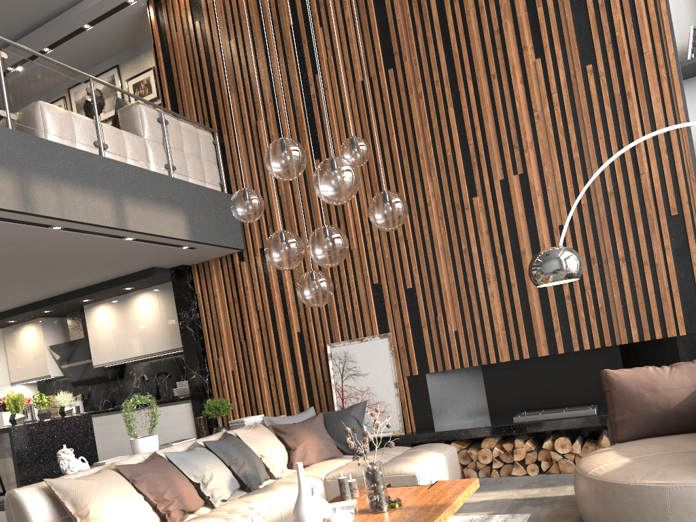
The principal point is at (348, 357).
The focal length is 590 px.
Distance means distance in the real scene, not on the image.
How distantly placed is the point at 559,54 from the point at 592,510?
382 cm

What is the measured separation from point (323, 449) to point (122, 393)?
160 inches

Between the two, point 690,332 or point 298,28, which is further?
point 298,28

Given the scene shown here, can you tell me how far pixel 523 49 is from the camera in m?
5.13

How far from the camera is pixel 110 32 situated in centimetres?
737

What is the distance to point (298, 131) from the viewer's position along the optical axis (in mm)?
6180

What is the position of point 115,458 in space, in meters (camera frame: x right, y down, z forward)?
(-1.78, 0.77, 4.55)

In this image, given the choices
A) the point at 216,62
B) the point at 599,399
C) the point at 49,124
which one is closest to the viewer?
the point at 49,124

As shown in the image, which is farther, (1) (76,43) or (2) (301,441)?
(1) (76,43)

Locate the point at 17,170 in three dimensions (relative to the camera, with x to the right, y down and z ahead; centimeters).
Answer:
(-233, -132, 420)

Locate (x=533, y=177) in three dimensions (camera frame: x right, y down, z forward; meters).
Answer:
(1.60, -1.56, 5.15)

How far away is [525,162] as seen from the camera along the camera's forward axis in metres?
5.21

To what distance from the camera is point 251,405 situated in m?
6.66

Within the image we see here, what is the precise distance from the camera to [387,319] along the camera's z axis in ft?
19.2

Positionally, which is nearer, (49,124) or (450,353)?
(49,124)

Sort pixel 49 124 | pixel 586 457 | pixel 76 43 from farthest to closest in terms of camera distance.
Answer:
pixel 76 43
pixel 49 124
pixel 586 457

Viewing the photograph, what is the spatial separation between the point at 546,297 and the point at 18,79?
452 cm

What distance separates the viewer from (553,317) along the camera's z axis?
5.15 m

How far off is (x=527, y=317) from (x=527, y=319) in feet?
0.06

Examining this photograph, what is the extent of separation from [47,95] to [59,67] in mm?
4066

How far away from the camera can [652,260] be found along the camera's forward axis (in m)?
4.83

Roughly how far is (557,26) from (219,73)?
3.53m

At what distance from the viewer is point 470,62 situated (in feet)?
17.6
